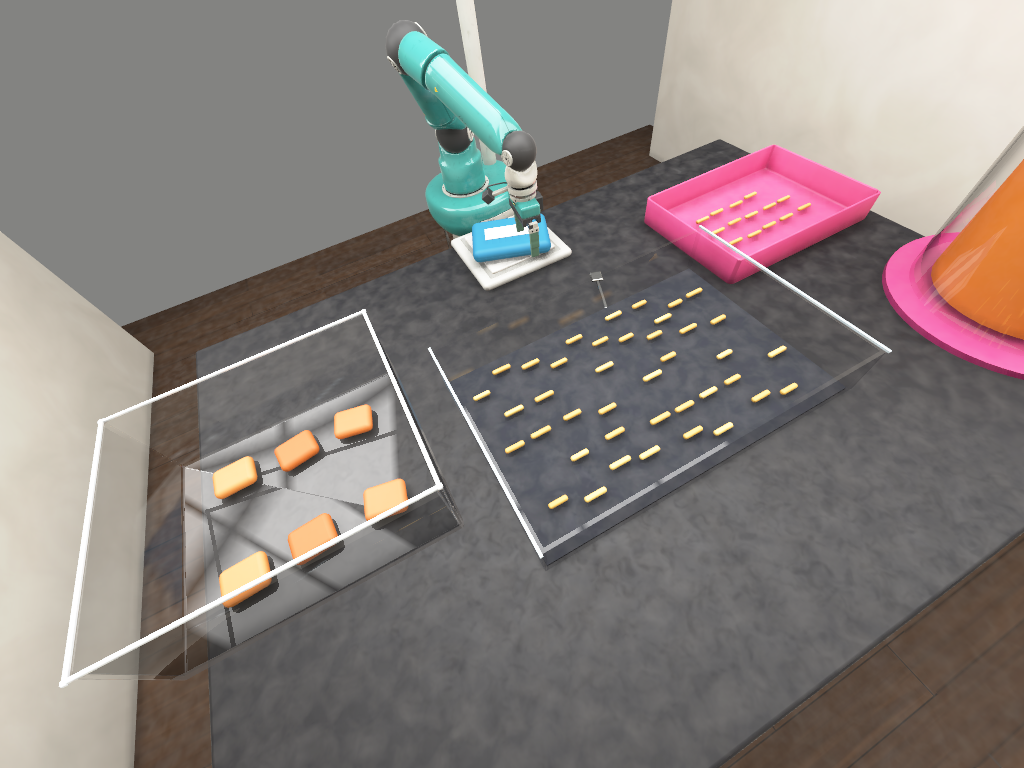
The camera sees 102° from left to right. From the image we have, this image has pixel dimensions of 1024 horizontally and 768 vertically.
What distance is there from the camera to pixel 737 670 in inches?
26.88

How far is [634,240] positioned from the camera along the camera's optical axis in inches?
53.86

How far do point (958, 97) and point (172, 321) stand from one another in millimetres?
4003

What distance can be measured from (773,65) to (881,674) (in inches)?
102.74

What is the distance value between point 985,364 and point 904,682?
37.56 inches

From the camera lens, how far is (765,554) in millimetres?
779

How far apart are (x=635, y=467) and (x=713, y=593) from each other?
0.267 meters

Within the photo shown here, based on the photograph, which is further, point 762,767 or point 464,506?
point 762,767

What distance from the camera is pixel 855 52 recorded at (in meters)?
1.763

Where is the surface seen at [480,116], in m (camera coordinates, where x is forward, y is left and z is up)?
(0.886, 0.068, 0.574)

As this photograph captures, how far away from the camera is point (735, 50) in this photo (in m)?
2.204

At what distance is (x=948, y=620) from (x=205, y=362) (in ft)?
7.946

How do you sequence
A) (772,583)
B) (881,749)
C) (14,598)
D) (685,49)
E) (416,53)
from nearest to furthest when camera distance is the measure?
(772,583), (416,53), (881,749), (14,598), (685,49)

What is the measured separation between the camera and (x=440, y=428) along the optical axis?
102.5 centimetres

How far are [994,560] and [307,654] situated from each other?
205.2cm

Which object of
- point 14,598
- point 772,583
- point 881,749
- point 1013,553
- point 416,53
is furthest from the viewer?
point 1013,553

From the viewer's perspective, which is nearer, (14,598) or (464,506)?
(464,506)

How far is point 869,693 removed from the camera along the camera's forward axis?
1.200 m

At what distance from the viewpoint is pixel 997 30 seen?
1.403m

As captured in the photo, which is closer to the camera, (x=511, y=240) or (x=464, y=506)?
(x=464, y=506)

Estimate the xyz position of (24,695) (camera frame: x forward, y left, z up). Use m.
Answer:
(1.121, 1.324, -0.846)

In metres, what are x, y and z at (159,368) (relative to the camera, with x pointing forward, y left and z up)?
(2.349, 2.006, 0.088)

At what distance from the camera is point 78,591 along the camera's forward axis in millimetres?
657
